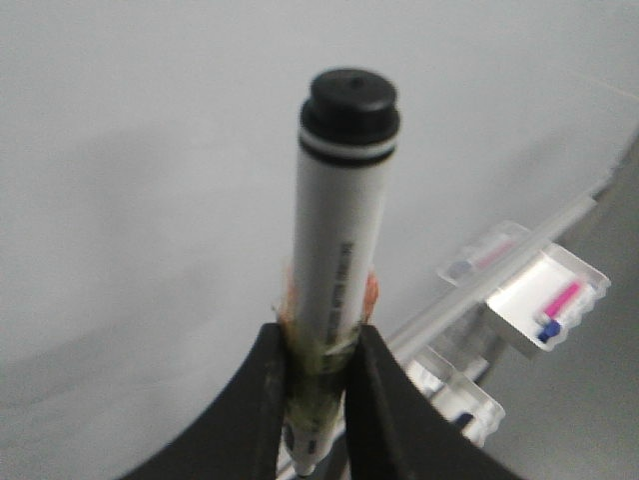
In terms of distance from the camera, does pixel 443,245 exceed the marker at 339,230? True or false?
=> True.
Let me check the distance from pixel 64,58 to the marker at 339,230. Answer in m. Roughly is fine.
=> About 0.06 meters.
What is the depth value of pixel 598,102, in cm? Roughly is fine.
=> About 38 centimeters.
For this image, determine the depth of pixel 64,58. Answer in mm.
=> About 93 millimeters.
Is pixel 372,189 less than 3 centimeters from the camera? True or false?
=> False.
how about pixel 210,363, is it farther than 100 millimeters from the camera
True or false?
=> True.
